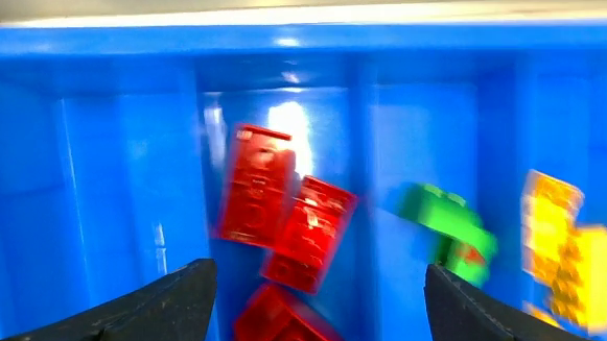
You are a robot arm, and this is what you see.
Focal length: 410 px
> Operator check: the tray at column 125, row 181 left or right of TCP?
Left
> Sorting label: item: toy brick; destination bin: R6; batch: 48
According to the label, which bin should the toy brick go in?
Bin R6
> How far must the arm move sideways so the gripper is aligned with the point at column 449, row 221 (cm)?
Right by 6.9 cm
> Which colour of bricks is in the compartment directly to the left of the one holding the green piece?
The red bricks are in the compartment to the left of the green piece.
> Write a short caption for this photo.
Colourful toy bricks sit sorted in the compartments of a blue tray.
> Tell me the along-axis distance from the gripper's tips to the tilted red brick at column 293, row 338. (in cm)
1.1 cm
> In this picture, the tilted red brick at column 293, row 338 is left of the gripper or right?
Left
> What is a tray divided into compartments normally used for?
Sorting and storing small items
